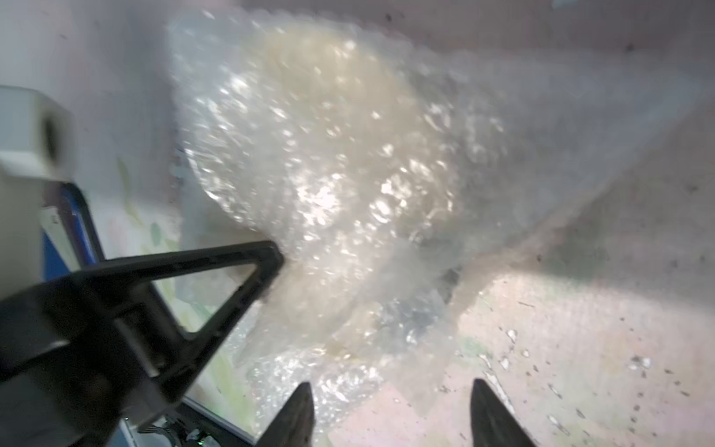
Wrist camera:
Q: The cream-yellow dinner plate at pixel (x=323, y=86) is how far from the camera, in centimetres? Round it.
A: 11 centimetres.
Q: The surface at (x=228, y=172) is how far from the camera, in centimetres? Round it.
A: 14 centimetres.
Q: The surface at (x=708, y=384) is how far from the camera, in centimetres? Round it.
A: 10 centimetres.
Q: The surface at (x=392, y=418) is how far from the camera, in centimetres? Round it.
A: 19 centimetres.
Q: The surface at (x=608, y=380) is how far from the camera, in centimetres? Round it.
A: 12 centimetres.
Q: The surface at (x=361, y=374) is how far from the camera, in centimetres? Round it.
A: 17 centimetres.
